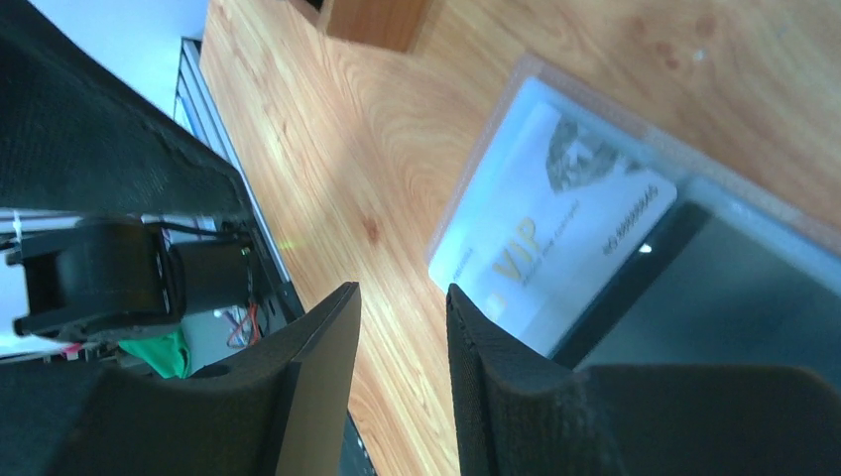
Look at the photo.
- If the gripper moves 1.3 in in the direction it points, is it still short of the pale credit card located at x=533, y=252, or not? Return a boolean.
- false
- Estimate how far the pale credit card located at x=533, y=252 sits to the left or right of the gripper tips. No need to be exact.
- right: 0.05 m
